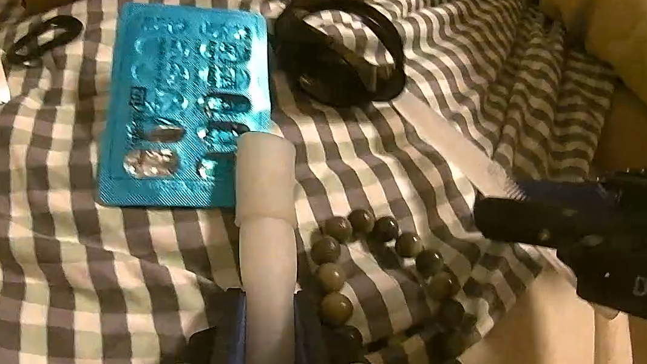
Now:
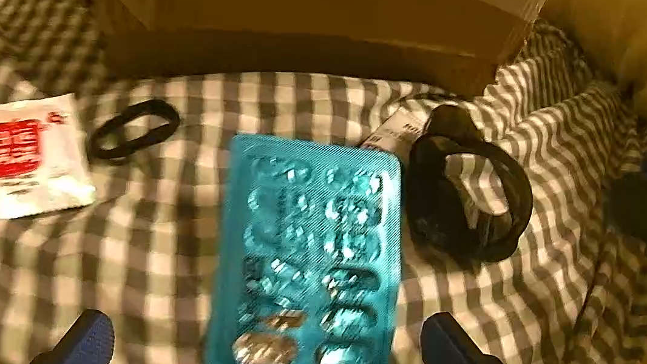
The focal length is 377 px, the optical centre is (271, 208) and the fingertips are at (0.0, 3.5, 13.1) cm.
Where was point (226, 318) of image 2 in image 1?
[114, 143]
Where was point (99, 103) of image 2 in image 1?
[16, 29]
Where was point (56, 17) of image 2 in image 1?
out of view
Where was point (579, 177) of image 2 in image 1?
[476, 57]
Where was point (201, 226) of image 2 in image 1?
[97, 102]
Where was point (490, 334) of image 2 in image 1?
[381, 174]
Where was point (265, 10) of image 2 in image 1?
out of view
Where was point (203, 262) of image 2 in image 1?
[97, 125]
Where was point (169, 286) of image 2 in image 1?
[68, 144]
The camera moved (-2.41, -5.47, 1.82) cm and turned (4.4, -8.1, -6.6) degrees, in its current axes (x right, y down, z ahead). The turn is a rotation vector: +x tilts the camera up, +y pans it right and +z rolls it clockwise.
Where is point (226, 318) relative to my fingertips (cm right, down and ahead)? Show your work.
Match in image 1: (114, 143)
Lens distortion: small
Without the rotation = (114, 143) rotated by (-4.4, 8.1, 6.6) degrees = (181, 161)
Disparity in y = 161 − 318 = -157 px
Pixels from centre = 161 − 208 = -47 px
Depth = (focal length × move down − pixels from centre × move ahead) ÷ disparity = (377 × (-5.47) − (-47) × 1.82) ÷ (-157) = (-2062.19 − (-85.54)) ÷ (-157) = -1976.65 ÷ (-157) = 12.6 cm
Right of the camera ≈ -1.6 cm
Down from the camera ≈ 3.8 cm
Offset = (right, down, depth) − fingertips = (-1.6, 3.8, 12.6) − (0.0, 3.5, 13.1) = (-1.6, 0.3, -0.5) cm
Between the fingers? yes
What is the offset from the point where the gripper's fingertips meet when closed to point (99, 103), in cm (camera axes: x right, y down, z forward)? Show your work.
Match in image 1: (16, 29)
Lens distortion: too large to triangulate
Estimated depth ≈ 18.2 cm
Right of the camera ≈ -9.2 cm
Down from the camera ≈ -5.7 cm
Offset = (right, down, depth) − fingertips = (-9.2, -5.7, 18.2) − (0.0, 3.5, 13.1) = (-9.2, -9.2, 5.1) cm
Between the fingers? no
